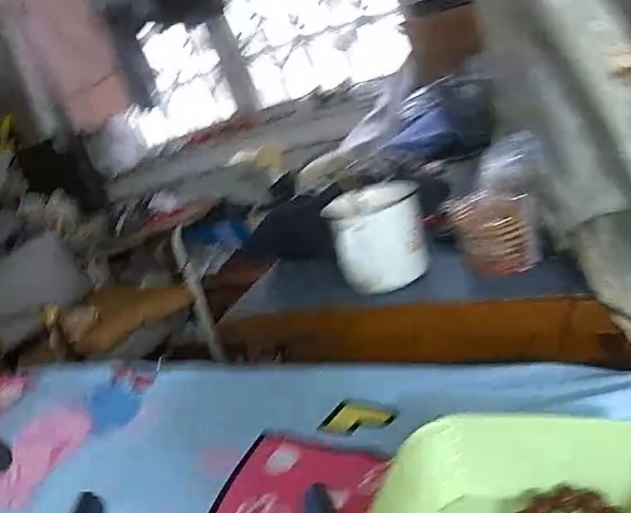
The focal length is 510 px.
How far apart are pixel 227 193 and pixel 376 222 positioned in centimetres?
174.7

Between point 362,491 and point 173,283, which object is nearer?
point 362,491

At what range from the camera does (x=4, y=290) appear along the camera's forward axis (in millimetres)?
1536

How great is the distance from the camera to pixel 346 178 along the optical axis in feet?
1.968

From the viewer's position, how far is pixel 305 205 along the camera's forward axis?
0.618 metres

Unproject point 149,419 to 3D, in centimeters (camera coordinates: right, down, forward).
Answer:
(-16.1, 15.9, 46.2)

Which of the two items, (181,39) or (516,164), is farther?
(181,39)

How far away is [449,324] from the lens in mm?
463

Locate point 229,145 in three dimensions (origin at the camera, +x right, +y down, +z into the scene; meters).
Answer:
(-0.323, -0.448, 1.988)

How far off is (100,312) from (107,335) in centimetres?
24.1

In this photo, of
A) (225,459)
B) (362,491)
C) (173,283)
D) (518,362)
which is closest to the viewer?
(362,491)

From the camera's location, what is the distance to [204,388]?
49.8 centimetres

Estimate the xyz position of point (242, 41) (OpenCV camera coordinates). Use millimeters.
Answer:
(-257, -922, 2014)

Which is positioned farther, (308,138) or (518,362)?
(308,138)

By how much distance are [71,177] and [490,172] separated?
6.907 ft

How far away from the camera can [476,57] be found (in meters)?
1.229

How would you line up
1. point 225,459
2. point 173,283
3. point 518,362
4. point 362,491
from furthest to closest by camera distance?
point 173,283 > point 518,362 > point 225,459 > point 362,491

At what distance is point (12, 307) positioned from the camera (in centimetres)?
153.1

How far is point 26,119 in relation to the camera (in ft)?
7.131

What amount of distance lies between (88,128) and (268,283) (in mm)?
1408

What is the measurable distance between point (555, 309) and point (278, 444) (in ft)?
0.880

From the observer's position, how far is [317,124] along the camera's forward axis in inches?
72.18

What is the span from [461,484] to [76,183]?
7.380ft
